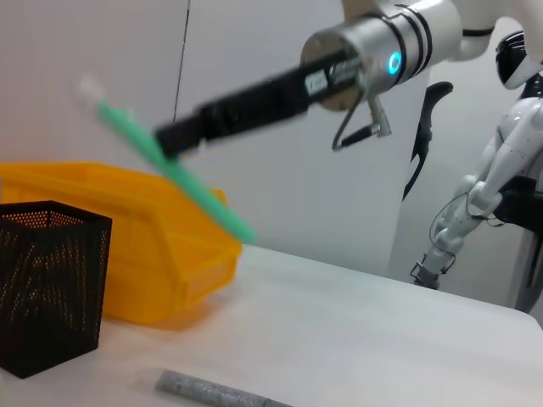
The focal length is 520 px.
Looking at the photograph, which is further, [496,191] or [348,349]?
[496,191]

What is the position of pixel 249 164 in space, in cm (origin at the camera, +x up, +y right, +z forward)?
(6.9, -2.7, 87.6)

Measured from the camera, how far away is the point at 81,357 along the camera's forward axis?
16.11 inches

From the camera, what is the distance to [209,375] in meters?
0.415

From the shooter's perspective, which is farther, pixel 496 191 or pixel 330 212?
pixel 496 191

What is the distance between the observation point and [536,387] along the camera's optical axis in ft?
1.627

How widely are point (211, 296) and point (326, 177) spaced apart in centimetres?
34.8

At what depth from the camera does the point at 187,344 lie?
0.461 meters

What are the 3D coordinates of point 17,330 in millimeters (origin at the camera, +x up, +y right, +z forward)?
(-87, -173, 363)

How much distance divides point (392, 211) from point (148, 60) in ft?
1.544

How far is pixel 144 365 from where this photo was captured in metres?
0.413

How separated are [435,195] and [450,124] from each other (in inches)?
12.96

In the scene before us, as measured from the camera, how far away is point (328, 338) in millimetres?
524

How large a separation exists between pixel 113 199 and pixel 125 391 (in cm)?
16.5

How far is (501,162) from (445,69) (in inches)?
28.69

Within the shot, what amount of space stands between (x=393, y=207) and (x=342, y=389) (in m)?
0.467

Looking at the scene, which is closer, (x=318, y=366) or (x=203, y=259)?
(x=318, y=366)

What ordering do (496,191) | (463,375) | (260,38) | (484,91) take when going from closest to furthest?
1. (463,375)
2. (260,38)
3. (496,191)
4. (484,91)

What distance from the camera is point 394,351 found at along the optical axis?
1.711 feet

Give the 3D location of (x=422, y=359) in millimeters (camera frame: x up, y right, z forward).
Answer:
(-152, 155, 514)

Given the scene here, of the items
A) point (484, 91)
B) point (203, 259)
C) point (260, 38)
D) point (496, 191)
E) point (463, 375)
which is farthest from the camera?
point (484, 91)

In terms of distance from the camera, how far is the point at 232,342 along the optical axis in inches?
18.91

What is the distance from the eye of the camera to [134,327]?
47.7 centimetres
